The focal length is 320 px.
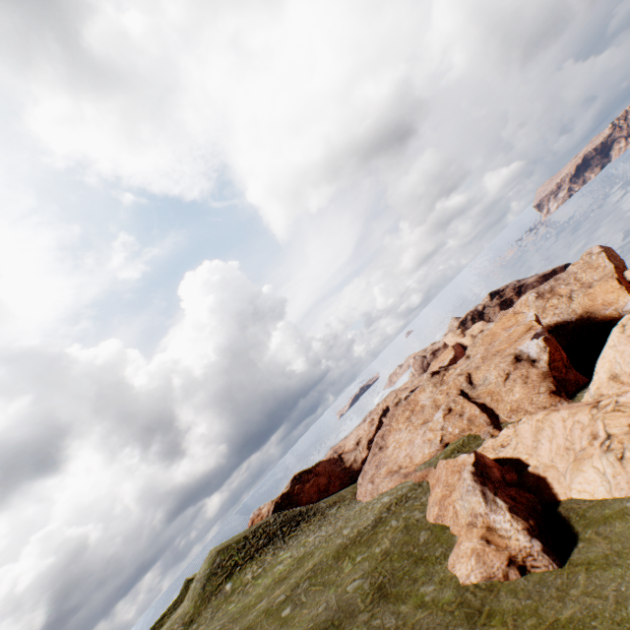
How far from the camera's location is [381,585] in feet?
60.2

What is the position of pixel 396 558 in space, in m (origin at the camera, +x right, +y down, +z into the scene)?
(5.29, 15.87, 20.52)

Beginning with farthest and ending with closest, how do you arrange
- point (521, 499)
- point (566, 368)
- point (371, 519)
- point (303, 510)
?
point (303, 510) → point (566, 368) → point (371, 519) → point (521, 499)

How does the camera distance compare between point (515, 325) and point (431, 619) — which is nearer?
point (431, 619)

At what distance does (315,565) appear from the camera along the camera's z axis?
2683cm

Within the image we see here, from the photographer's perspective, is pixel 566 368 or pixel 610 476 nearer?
pixel 610 476

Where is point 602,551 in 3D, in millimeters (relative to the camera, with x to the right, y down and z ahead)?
(11411, 9383, 12484)

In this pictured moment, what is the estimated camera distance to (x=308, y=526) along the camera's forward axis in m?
43.0

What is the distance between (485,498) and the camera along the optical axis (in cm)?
1830

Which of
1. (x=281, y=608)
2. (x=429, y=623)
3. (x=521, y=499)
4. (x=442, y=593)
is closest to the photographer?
(x=429, y=623)

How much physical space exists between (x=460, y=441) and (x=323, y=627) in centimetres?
2477

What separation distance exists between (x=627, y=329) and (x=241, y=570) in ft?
154

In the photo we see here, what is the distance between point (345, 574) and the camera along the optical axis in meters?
22.7

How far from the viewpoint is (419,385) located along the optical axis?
240ft

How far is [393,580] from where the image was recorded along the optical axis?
1833cm

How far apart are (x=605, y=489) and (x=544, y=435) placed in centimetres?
622

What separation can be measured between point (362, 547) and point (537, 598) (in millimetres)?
15975

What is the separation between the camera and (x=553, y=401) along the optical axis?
31141 millimetres

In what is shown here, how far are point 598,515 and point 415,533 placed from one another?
11.6 metres

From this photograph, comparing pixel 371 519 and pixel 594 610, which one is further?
pixel 371 519

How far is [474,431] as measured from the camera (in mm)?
35344

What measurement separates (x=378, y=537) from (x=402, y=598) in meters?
9.70

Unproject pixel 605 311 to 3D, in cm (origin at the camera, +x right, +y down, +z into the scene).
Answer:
(4476, -53, 4847)
